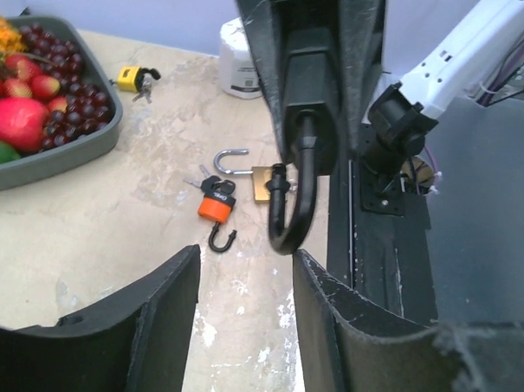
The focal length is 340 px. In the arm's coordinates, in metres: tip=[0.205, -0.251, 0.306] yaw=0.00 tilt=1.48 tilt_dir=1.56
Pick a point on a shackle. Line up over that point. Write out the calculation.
Shackle: pixel (297, 206)
Where the gripper would land: (232, 372)
Offset right in the image ~ 0.018 m
Offset up in the image ~ 0.006 m
Image right, in the arm's axes = (cos(yaw), sin(yaw)) = (cos(0.00), sin(0.00)) = (1.000, 0.000)
Image up, in the arm's axes = (-sin(yaw), cos(yaw)) = (0.000, 1.000)
Move = offset right * image right + offset up * image up = 0.018 * (1.000, 0.000) + 0.006 * (0.000, 1.000) = (0.018, 0.006) m
Goal = tip + move = (0.205, -0.251) + (0.018, 0.006) = (0.223, -0.245) m
Length of the move = sqrt(0.018**2 + 0.006**2) = 0.019 m
Lined up to begin with (within 0.02 m)? 0.019 < 0.02, so yes
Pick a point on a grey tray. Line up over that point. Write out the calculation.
Grey tray: pixel (59, 157)
Where the gripper would land: (232, 372)
Offset right in the image ~ -0.251 m
Offset up in the image ~ 0.254 m
Image right, in the arm's axes = (cos(yaw), sin(yaw)) = (cos(0.00), sin(0.00)) = (1.000, 0.000)
Image up, in the arm's axes = (-sin(yaw), cos(yaw)) = (0.000, 1.000)
Move = offset right * image right + offset up * image up = -0.251 * (1.000, 0.000) + 0.254 * (0.000, 1.000) = (-0.251, 0.254) m
Goal = tip + move = (0.205, -0.251) + (-0.251, 0.254) = (-0.046, 0.003) m
Length of the move = sqrt((-0.251)**2 + 0.254**2) = 0.357 m
Lined up to begin with (within 0.02 m)? 0.357 >= 0.02, so no
